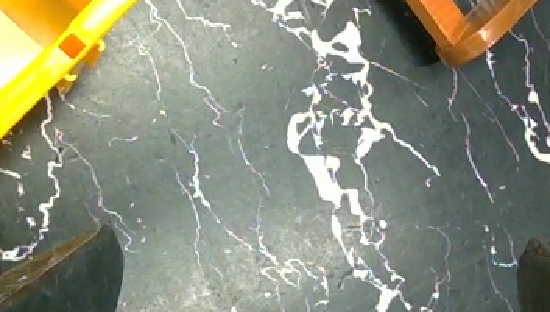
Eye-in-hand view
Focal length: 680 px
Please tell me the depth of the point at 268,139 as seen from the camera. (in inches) Roughly 13.2 in from the viewpoint.
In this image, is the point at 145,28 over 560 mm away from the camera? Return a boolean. False
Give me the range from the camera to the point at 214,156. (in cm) It's roughly 32.5 cm from the lens.
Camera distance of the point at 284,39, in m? It's roughly 0.338 m from the lens.
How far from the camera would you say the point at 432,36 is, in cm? Approximately 35.1 cm.
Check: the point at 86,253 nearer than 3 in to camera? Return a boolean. False
